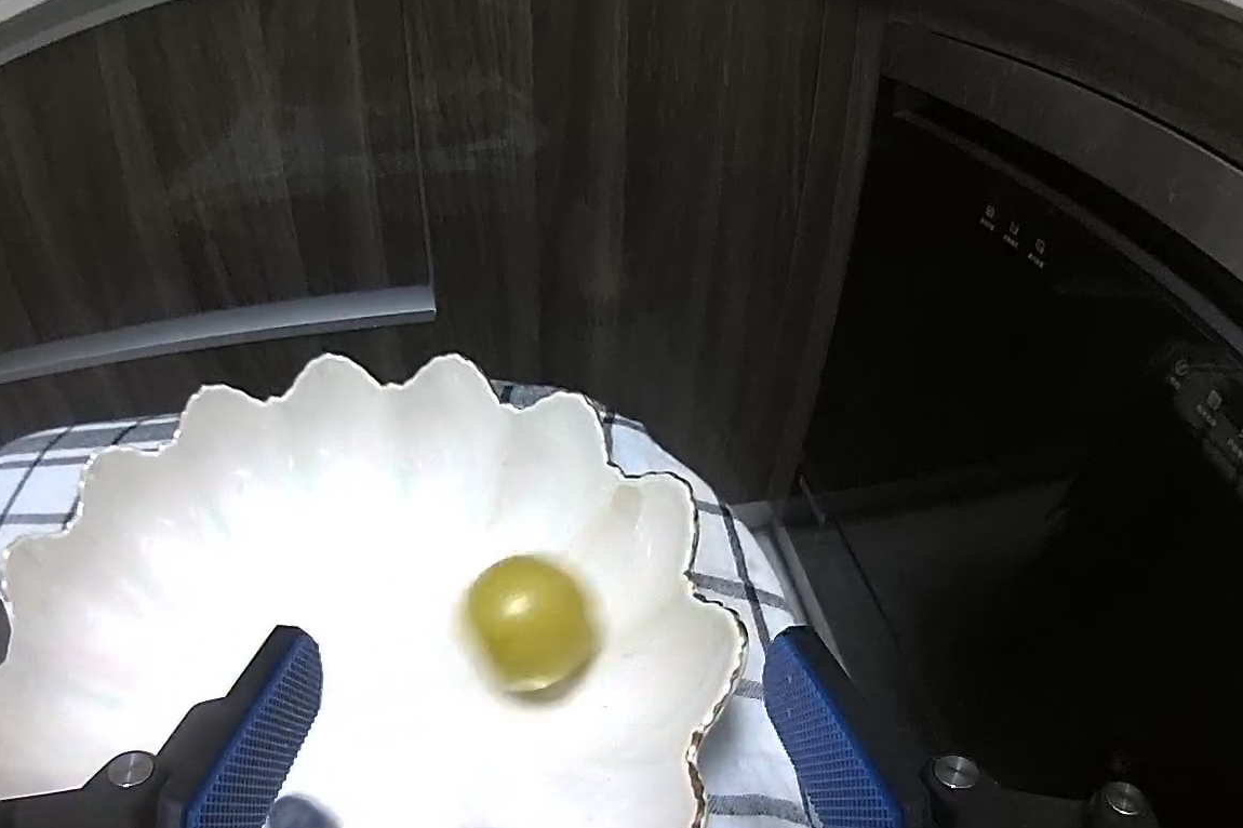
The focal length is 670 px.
<question>The smooth round yellow-green fruit less wide than 0.098 meters?</question>
<answer>Yes</answer>
<question>What's the distance between the smooth round yellow-green fruit at column 531, row 622 and the scalloped white bowl at column 345, row 510, in m?</question>
<answer>Estimated: 0.125 meters.</answer>
<question>i need the depth for the scalloped white bowl
I need it in m.</question>
<answer>Roughly 0.304 meters from the viewpoint.</answer>
